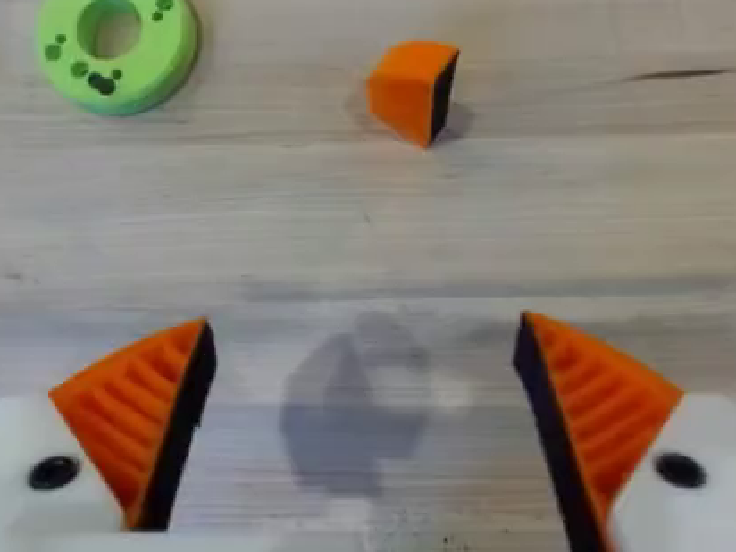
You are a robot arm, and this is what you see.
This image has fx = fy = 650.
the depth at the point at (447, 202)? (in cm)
approximately 36.6 centimetres
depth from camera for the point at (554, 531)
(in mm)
approximately 344 millimetres
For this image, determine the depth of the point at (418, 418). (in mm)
approximately 353 millimetres
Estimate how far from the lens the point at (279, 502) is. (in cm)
approximately 35.1 centimetres
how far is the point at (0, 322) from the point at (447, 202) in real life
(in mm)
approximately 262 millimetres
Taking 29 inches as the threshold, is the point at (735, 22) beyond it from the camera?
no
